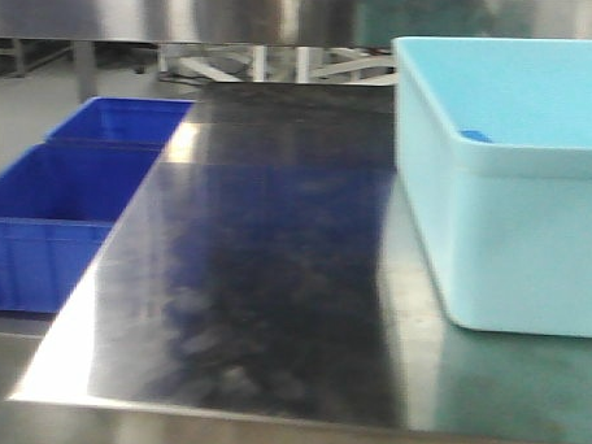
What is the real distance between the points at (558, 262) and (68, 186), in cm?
107.0
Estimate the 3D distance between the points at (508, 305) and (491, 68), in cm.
24.3
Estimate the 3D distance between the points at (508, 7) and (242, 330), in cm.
53.9
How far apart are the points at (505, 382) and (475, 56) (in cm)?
26.1
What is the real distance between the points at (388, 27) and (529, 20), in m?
0.148
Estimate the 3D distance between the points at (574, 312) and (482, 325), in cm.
4.1
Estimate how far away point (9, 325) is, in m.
0.974
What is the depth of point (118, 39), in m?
0.745
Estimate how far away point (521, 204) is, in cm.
27.8
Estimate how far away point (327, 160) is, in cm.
77.2
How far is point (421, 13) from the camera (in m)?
0.696
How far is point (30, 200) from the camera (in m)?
1.247
